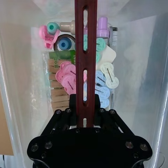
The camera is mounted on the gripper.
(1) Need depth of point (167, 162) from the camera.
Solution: 116.6 cm
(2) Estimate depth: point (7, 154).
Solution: 46.9 cm
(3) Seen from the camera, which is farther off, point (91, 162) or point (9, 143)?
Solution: Point (9, 143)
